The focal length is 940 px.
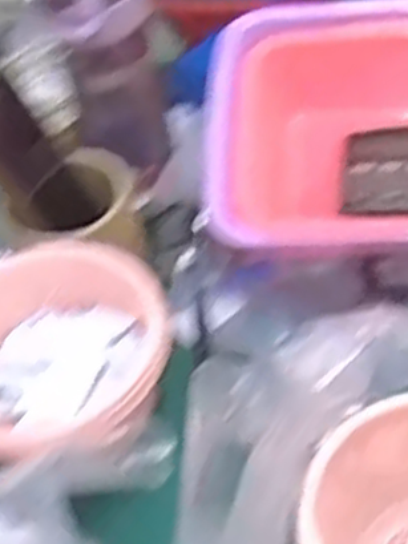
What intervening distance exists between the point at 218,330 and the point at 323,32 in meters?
0.262

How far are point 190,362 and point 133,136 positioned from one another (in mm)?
218

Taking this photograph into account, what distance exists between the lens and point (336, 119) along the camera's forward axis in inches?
30.53

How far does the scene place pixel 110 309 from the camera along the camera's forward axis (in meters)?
0.655

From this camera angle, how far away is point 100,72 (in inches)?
29.98

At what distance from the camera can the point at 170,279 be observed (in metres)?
0.749

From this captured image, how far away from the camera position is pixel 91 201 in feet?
2.419

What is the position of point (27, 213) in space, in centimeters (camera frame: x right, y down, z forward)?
(-12.9, -4.4, 69.7)

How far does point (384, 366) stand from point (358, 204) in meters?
0.116

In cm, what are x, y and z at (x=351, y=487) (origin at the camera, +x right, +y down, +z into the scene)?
(9.9, 14.3, 63.3)

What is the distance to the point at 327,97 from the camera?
774 mm

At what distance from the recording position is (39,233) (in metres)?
0.685

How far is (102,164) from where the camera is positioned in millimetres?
733

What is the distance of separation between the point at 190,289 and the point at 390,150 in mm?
200

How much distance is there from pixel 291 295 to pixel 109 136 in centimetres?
21.5

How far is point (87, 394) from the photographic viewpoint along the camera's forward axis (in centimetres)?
60.1

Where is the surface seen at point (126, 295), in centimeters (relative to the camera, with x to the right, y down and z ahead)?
(-5.1, 1.5, 64.0)

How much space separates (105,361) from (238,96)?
229 mm
